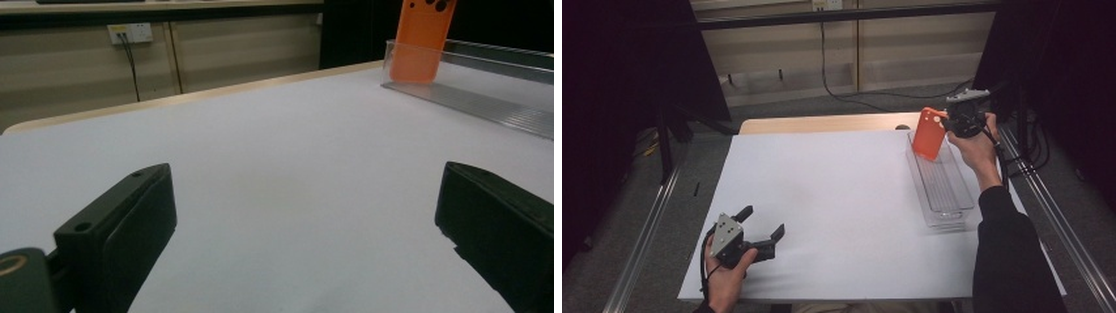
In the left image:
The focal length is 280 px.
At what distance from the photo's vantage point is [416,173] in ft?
0.873

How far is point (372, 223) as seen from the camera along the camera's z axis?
0.211 metres

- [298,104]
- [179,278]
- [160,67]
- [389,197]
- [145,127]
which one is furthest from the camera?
[160,67]

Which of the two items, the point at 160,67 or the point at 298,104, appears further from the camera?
the point at 160,67

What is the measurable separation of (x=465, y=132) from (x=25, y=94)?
149.4cm

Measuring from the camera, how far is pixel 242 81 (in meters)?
1.686

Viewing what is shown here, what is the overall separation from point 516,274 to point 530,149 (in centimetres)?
32.4

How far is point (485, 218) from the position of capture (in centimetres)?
7.6

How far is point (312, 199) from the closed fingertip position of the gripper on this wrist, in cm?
12.6

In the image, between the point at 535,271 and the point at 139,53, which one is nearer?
the point at 535,271

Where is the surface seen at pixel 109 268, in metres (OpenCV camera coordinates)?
(-0.036, 0.024, 0.060)

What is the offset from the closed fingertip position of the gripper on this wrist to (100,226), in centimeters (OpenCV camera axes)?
(-4.7, 0.7, -5.4)

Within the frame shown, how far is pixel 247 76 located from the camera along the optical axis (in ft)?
5.527

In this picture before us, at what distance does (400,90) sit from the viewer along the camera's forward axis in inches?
18.08

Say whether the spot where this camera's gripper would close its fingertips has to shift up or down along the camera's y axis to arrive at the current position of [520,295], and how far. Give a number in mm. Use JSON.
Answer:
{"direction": "down", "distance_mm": 26}

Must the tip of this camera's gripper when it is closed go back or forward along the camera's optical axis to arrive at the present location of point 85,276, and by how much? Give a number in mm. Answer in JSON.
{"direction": "back", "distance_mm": 55}

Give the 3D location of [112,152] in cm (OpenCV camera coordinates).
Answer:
(-17.3, -0.4, 29.4)

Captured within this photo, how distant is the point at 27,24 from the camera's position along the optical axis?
1.036 m

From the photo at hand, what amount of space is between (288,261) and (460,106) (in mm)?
350

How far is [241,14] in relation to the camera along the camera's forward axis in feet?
4.363

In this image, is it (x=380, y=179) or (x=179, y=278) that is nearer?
(x=179, y=278)

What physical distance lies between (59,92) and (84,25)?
30.3 centimetres

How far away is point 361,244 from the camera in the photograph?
0.638ft

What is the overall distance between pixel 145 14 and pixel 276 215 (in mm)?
1336

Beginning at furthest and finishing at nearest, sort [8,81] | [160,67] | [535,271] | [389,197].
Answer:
[160,67], [8,81], [389,197], [535,271]

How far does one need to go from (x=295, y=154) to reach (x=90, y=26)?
1.261m

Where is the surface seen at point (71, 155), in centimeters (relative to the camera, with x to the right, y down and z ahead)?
(-21.2, -0.1, 28.8)
